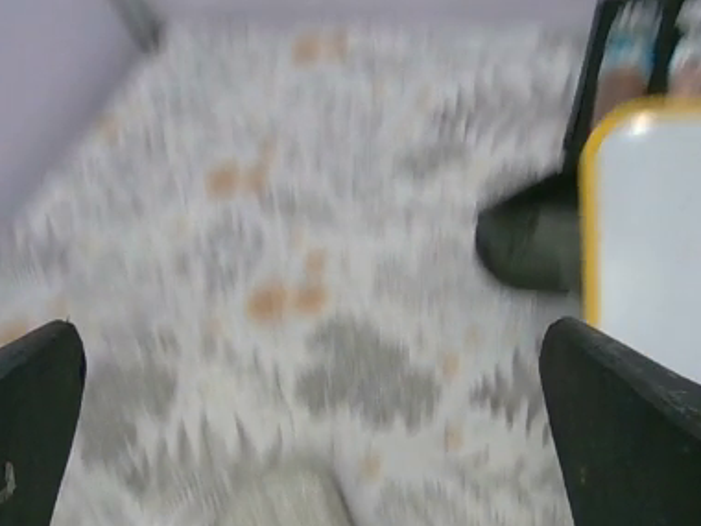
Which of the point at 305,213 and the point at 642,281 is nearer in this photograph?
the point at 642,281

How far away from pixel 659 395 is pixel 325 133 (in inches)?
28.10

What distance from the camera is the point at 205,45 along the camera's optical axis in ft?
3.245

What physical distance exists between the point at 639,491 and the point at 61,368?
0.302 ft

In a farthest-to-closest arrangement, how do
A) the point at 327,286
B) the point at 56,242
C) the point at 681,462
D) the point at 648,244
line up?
the point at 56,242 → the point at 327,286 → the point at 648,244 → the point at 681,462

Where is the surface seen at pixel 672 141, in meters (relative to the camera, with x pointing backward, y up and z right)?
(-0.353, 0.053, 0.140)

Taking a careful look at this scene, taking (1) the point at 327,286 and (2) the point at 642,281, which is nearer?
(2) the point at 642,281

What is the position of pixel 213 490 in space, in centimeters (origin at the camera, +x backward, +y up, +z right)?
(-59.5, -16.9, -10.3)

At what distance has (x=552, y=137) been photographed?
2.288ft

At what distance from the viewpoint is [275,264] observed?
71.4cm

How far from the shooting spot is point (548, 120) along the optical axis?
27.91 inches

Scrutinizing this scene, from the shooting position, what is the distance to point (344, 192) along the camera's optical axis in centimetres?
74.0

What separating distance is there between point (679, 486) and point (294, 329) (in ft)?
1.880

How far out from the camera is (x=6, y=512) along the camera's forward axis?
11.1cm

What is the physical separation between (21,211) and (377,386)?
565mm

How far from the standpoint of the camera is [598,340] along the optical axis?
131mm

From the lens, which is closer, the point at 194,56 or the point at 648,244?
the point at 648,244

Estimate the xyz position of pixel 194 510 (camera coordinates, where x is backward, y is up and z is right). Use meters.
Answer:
(-0.589, -0.182, -0.116)

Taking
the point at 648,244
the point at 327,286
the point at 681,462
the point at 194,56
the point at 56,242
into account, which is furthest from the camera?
the point at 194,56

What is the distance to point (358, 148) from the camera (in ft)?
2.535

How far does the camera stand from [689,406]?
0.337 ft

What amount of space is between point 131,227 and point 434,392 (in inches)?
15.37

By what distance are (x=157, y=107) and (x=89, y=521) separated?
50.4cm
